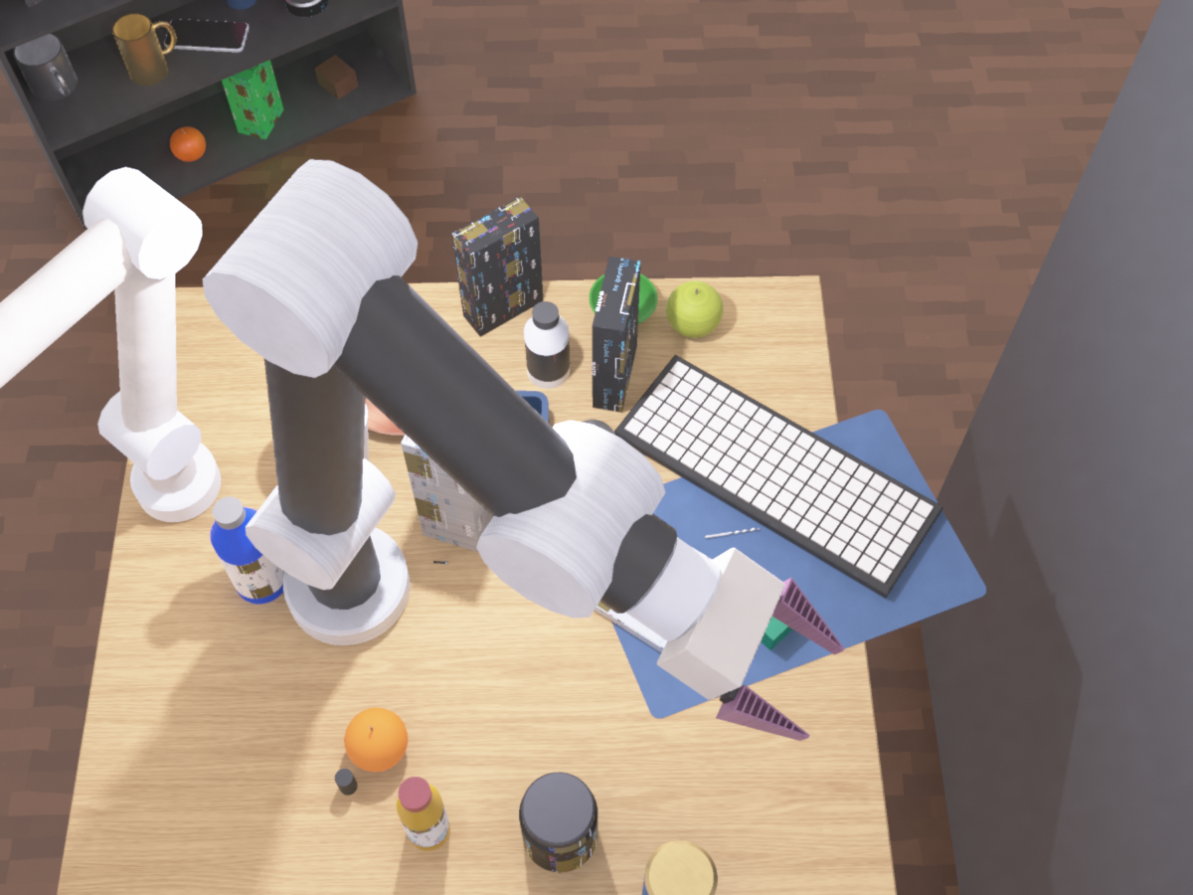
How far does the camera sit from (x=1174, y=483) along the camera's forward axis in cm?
138.1

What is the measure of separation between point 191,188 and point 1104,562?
6.680 ft

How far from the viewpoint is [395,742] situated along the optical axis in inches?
55.42

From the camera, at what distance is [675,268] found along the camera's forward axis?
2.81m

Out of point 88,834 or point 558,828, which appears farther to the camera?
point 88,834

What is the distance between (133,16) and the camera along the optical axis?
8.671 ft

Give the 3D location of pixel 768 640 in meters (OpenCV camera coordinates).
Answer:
(0.182, 0.204, 1.492)

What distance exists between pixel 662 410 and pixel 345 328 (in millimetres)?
736

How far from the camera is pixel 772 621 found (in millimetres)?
1493

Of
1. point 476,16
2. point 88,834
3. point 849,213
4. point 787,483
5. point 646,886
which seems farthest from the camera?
point 476,16

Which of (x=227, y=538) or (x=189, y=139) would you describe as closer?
(x=227, y=538)

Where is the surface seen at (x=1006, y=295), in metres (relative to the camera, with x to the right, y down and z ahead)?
(0.806, -0.298, 2.781)

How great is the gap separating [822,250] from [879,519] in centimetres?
136.4

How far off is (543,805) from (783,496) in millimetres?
460

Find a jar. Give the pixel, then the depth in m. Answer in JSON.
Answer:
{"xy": [559, 821], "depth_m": 1.315}

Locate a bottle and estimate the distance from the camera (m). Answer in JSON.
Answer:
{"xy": [423, 813], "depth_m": 1.313}

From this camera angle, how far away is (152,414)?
1.44 m

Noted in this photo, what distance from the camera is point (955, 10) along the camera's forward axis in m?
3.17

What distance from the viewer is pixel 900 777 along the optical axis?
230.6 centimetres
